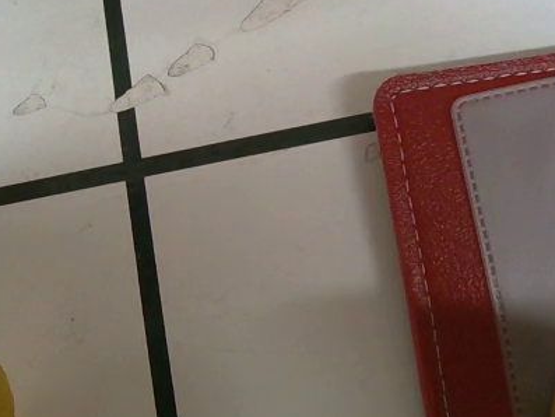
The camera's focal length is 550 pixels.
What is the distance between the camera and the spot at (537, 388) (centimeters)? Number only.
9.5

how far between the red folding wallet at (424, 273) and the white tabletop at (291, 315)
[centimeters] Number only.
2.6

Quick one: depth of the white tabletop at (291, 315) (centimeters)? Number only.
10.6

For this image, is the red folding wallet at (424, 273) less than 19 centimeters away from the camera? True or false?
true

